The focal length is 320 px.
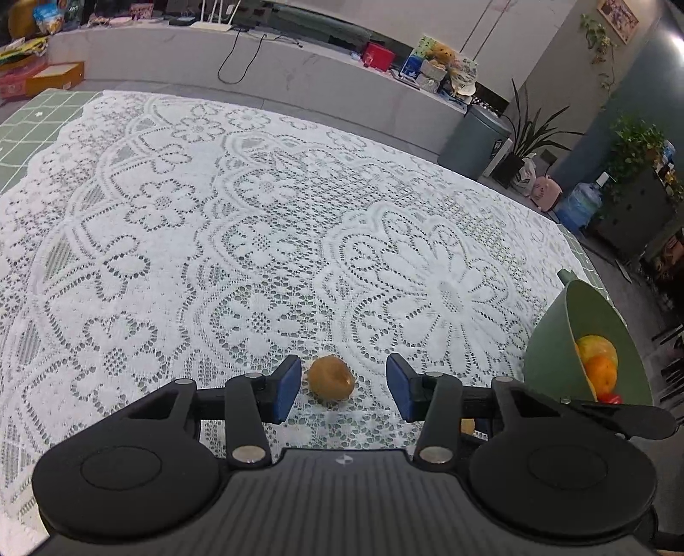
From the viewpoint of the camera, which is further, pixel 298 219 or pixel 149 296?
pixel 298 219

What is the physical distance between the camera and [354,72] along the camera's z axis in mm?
1309

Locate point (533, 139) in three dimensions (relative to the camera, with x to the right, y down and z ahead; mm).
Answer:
(1240, -958, 1658)

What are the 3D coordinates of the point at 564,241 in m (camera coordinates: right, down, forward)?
(0.485, -0.098, 0.572)

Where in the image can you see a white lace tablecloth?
[257,214]

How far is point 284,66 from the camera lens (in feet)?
4.088

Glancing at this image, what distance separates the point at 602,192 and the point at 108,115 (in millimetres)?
2977

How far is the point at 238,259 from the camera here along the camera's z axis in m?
0.229

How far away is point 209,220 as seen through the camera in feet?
0.794

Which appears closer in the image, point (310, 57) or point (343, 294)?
point (343, 294)

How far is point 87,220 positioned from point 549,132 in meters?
2.432

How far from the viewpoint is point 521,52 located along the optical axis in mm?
1349

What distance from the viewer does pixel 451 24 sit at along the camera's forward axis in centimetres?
126.1

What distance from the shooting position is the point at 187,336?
0.591 feet

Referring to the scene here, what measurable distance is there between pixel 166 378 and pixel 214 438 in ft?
0.147

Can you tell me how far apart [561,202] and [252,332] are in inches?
107.32

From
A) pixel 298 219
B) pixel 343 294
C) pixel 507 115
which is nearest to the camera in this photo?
pixel 343 294

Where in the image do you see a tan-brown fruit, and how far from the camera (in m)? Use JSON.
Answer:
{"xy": [330, 377], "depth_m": 0.179}

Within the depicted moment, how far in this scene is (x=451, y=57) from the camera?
4.575 ft
